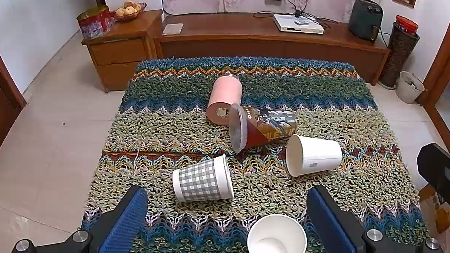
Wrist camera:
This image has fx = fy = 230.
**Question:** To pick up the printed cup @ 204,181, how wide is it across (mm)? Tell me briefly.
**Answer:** The printed cup @ 204,181 is roughly 56 millimetres across.

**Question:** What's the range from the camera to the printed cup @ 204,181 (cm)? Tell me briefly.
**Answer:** From the lens, the printed cup @ 204,181 is about 31.8 centimetres away.

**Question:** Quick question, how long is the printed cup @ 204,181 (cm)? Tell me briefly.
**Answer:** The true length of the printed cup @ 204,181, not its pixel size, is 8.6 centimetres.

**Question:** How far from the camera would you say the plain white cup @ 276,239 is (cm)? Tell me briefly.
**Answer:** Measured from the camera, the plain white cup @ 276,239 is 30.7 centimetres away.

